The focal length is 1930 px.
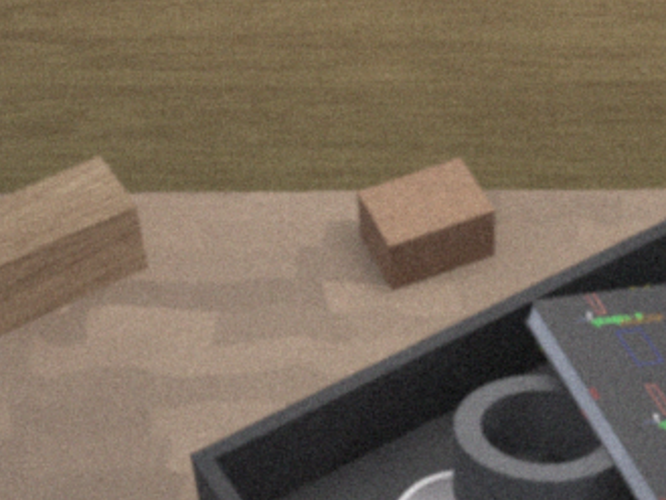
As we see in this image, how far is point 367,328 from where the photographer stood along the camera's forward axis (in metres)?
1.327

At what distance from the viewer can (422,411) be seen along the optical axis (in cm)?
125.4

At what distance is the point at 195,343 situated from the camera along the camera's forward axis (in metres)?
1.328

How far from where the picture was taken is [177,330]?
1.336 meters

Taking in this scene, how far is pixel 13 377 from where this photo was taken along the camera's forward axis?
1.317m

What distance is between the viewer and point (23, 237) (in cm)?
131.5
